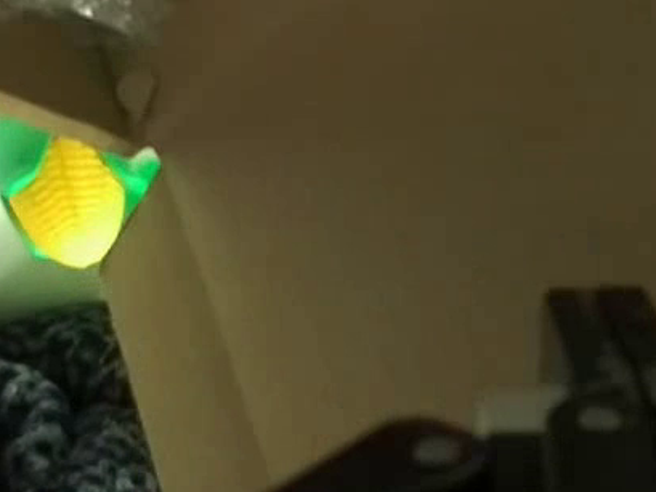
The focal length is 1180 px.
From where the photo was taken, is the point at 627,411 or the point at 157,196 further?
the point at 157,196

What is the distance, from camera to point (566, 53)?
9.10 inches

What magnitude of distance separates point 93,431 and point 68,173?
10.6cm

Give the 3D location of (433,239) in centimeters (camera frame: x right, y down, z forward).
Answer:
(2.2, -0.1, 24.1)

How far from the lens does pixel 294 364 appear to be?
25.7cm

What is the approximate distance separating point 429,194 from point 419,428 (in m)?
0.127

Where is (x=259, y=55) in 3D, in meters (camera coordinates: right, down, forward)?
(-0.017, -0.047, 0.289)

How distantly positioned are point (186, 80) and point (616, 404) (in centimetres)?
19.5

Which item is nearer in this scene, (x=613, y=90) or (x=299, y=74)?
(x=613, y=90)

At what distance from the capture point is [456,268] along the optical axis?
236mm

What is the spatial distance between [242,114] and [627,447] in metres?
0.183

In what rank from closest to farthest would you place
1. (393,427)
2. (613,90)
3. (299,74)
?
(393,427) < (613,90) < (299,74)

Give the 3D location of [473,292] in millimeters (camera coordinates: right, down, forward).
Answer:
(29, 9, 231)

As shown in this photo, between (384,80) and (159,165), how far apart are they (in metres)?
0.075

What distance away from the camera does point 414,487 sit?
114 mm

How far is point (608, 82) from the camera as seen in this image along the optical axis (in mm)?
223

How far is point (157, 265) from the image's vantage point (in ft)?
0.981

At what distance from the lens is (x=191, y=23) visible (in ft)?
1.004

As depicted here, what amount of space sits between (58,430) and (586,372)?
32.9cm

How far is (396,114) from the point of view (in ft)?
0.841

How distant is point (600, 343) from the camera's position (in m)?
0.147

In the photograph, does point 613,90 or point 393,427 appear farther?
point 613,90

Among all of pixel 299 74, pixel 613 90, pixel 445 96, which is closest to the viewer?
pixel 613 90
